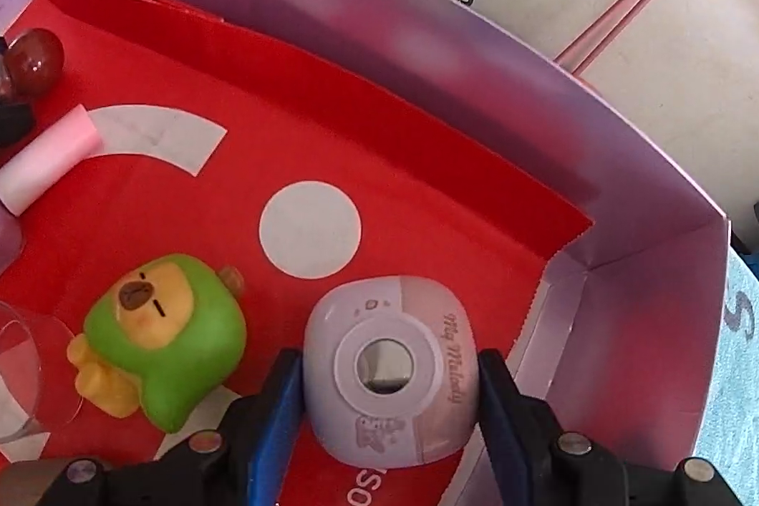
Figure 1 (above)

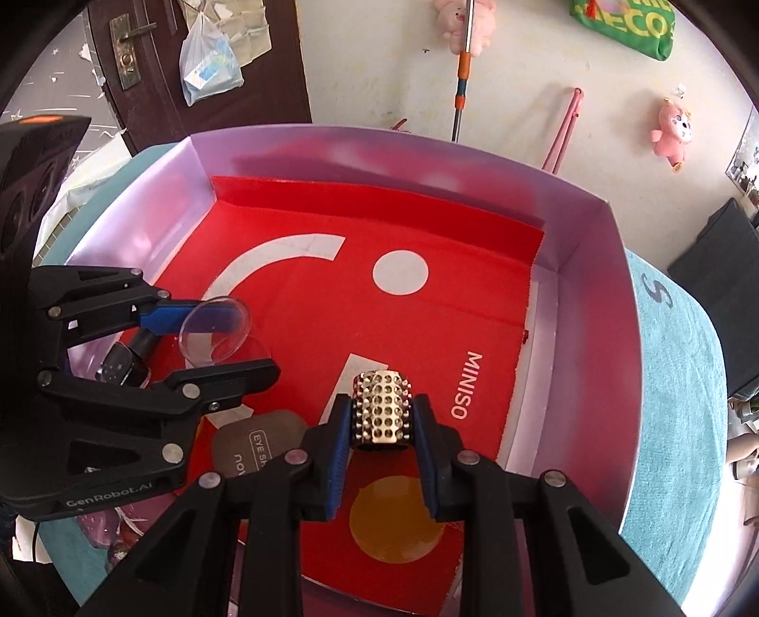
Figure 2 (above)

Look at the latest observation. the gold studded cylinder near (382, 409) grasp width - 0.9 inches
